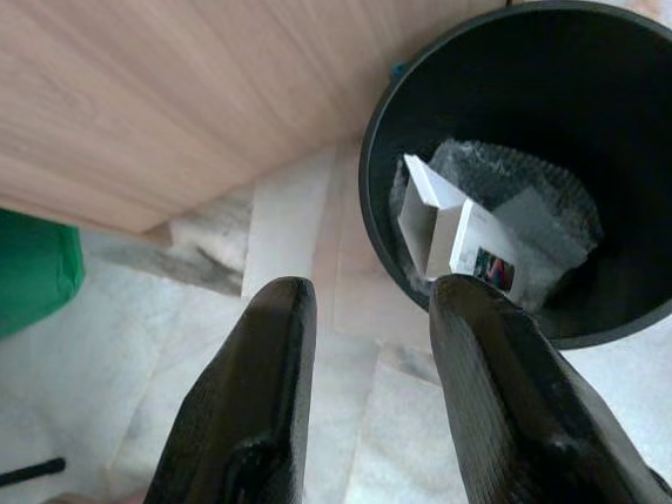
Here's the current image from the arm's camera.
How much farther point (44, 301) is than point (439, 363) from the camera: 0.709 m.
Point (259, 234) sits 0.743 m from the camera.
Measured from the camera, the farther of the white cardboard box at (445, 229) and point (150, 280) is point (150, 280).
